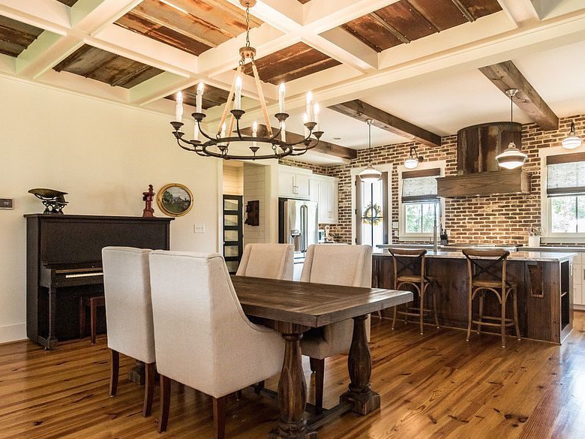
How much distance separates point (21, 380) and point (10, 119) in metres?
2.55

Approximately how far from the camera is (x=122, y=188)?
16.3 ft

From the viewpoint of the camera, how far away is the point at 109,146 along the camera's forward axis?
4.87 meters

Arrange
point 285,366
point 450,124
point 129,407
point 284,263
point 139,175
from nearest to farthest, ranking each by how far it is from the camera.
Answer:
point 285,366, point 129,407, point 284,263, point 139,175, point 450,124

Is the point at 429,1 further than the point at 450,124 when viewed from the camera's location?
No

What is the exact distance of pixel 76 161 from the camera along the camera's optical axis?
15.1 ft

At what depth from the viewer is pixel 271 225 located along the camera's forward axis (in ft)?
23.1

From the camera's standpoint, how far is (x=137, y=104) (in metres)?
5.03

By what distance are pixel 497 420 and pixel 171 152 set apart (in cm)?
459

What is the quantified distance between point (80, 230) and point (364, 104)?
355 cm

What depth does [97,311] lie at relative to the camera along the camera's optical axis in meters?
4.31

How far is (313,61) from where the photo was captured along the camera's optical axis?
4.12 meters

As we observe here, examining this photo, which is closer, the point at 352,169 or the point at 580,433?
the point at 580,433

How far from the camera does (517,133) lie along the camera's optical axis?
6012mm

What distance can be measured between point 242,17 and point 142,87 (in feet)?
6.79

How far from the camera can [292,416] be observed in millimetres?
2042

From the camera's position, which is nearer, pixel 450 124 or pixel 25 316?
pixel 25 316

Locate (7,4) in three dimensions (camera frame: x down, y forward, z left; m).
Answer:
(-1.47, 2.93, 1.95)

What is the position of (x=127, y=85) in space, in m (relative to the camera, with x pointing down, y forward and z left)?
(-1.54, 4.84, 1.89)

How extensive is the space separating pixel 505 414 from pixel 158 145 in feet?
15.2

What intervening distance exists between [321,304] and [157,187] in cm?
375

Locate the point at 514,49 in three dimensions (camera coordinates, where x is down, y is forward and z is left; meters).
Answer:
(-1.30, 3.15, -1.70)

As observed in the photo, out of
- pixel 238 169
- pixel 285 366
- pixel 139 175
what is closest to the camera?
pixel 285 366
